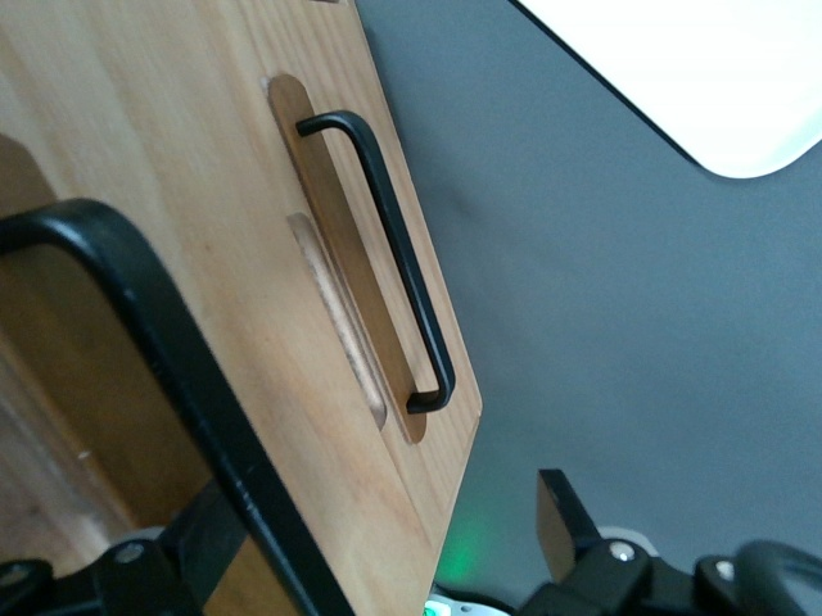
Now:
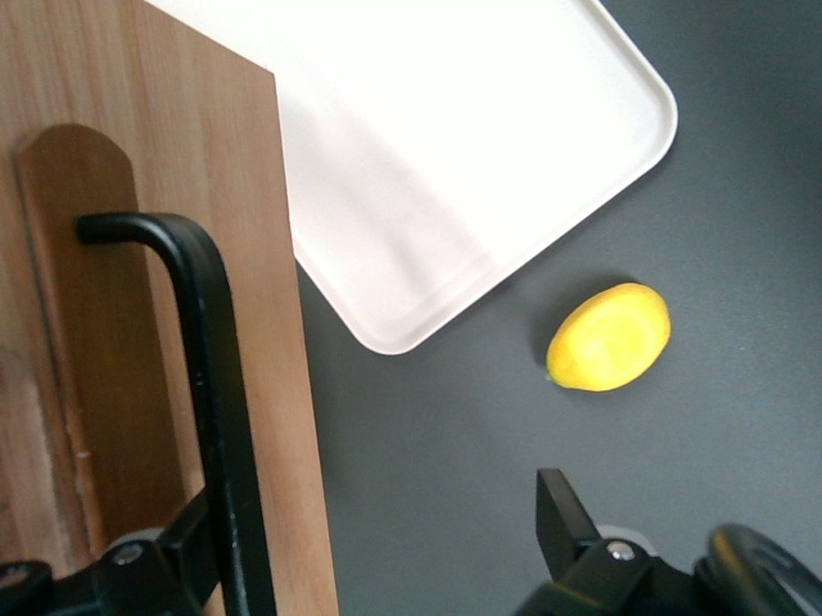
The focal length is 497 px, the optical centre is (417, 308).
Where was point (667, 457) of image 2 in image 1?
out of view
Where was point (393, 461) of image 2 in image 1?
[740, 310]
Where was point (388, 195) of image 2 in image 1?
out of view
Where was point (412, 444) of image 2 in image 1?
[770, 285]
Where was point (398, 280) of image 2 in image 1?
[764, 70]
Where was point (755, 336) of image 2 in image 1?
out of view
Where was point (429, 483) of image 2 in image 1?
[793, 326]
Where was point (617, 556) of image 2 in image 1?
on the gripper
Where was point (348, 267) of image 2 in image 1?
[681, 72]
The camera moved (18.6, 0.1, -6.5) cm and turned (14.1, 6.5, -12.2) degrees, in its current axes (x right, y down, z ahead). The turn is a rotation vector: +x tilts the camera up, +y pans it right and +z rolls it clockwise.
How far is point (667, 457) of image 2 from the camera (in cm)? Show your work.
In image 1: out of view, so can't triangulate
Depth ≈ 34.5 cm
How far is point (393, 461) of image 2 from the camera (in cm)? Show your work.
In image 1: (740, 310)
Lens distortion: small
With the camera's turn undone = (740, 310) rotated by (-14.1, -6.5, 12.2) degrees = (658, 492)
Parallax in x = 658 − 393 = 265 px
Pixels from centre = 658 − 417 = 241 px
Depth = (focal length × move right − pixels from centre × move ahead) ÷ parallax = (497 × 18.6 − 241 × (-6.5)) ÷ 265 = (9244.2 − (-1566.5)) ÷ 265 = 10810.7 ÷ 265 = 40.8 cm
